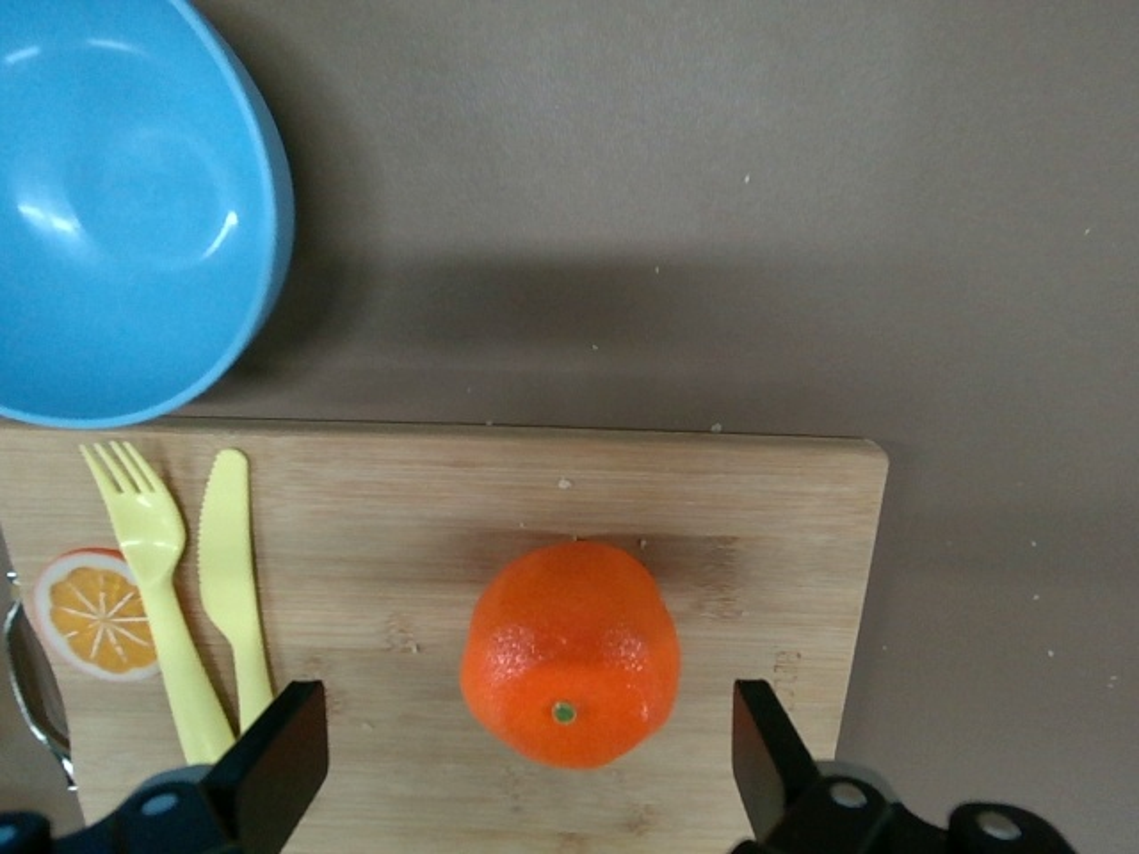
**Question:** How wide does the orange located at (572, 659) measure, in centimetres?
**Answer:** 6.8 cm or so.

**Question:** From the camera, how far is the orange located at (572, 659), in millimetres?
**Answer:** That's 203 mm.

